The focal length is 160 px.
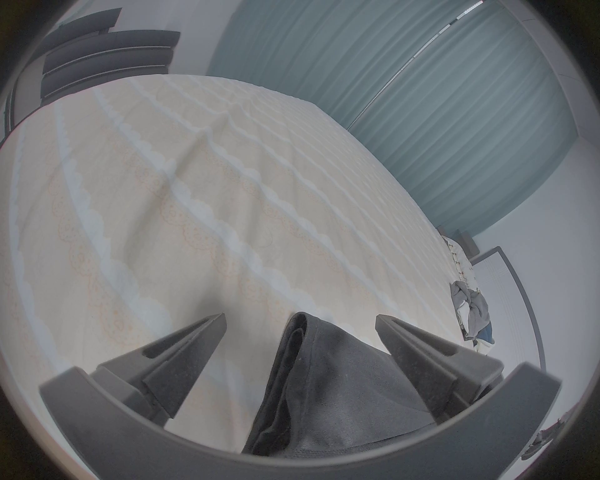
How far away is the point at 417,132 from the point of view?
3.132 feet

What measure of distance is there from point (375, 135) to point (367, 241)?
1307mm

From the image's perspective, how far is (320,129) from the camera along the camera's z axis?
19.60 inches

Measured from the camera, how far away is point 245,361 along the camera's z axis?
83 mm

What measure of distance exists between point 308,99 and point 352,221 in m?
1.41

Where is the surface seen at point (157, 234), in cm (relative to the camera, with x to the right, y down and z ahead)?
(-9.6, -0.4, 8.8)

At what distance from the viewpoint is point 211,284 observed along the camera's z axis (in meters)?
0.10

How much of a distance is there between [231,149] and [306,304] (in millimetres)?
195

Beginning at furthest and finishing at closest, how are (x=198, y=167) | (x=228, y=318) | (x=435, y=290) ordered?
1. (x=435, y=290)
2. (x=198, y=167)
3. (x=228, y=318)

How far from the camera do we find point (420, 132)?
3.111 ft

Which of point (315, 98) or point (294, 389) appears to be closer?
point (294, 389)

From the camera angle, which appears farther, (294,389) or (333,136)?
(333,136)

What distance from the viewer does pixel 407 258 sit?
1.038 ft

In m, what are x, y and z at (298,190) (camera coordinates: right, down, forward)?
(-0.001, -0.065, 0.209)

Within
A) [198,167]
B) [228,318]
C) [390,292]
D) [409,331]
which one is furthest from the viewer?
[390,292]

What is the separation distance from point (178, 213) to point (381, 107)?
1.50 m

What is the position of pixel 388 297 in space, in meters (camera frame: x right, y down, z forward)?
(0.123, 0.080, 0.202)

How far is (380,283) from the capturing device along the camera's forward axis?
207mm

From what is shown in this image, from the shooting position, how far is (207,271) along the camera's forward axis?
0.10m

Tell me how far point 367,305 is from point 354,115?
4.707ft

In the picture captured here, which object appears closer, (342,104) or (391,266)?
(391,266)

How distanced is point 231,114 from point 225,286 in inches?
11.21

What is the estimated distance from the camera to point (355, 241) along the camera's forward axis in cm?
22.3
